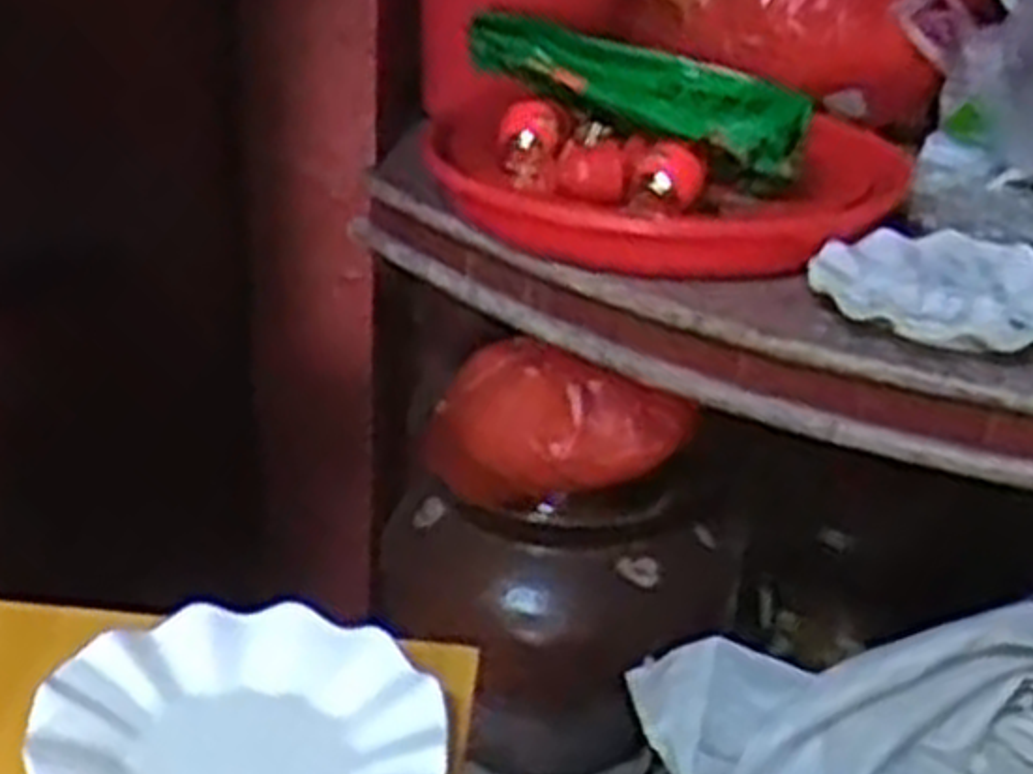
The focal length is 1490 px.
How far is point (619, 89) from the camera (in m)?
1.135
